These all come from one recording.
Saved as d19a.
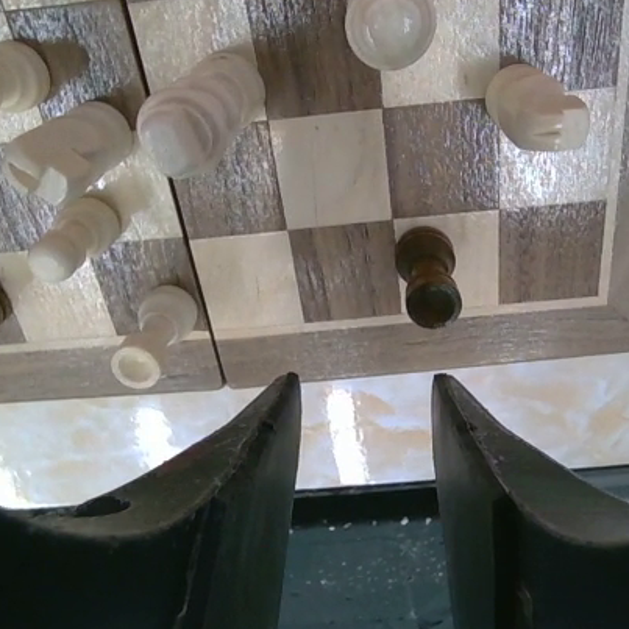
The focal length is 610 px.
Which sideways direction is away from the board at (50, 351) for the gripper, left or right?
right
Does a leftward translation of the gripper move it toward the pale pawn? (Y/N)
Y
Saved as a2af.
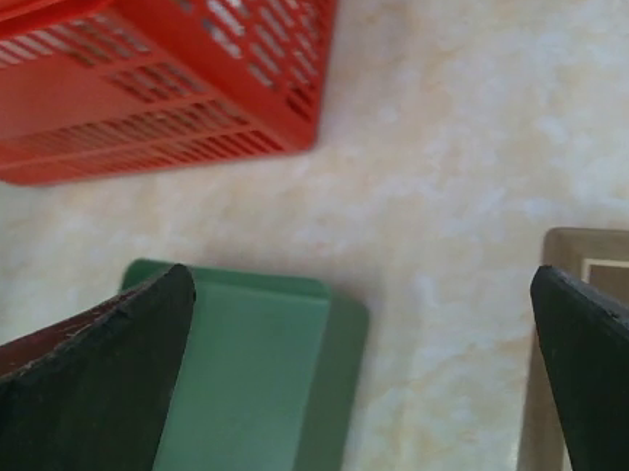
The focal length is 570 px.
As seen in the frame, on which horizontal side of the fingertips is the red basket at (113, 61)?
left
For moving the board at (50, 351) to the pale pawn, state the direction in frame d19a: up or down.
up
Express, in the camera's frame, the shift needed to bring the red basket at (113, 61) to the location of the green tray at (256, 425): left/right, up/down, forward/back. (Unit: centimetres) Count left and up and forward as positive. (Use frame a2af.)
-7.1, -23.7, 6.1
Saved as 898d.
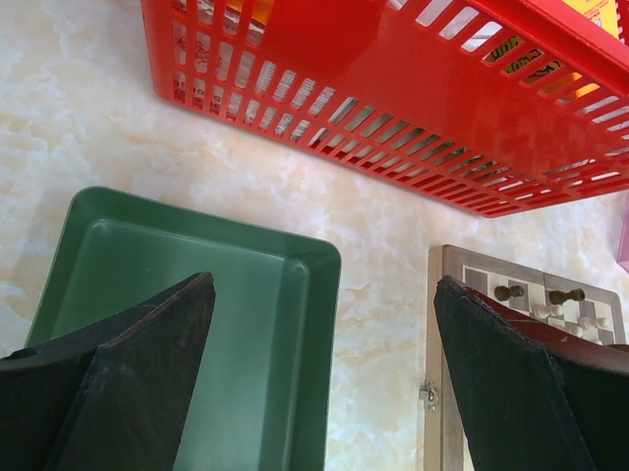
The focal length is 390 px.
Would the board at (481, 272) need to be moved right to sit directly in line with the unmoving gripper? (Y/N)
N
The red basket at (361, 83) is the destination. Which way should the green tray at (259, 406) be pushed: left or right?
right
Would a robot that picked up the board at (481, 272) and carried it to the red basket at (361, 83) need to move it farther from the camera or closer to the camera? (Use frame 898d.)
closer
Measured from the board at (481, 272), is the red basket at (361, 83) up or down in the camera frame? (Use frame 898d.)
up
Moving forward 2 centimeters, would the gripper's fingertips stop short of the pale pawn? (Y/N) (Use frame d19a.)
Y
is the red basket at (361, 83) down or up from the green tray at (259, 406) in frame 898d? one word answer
up
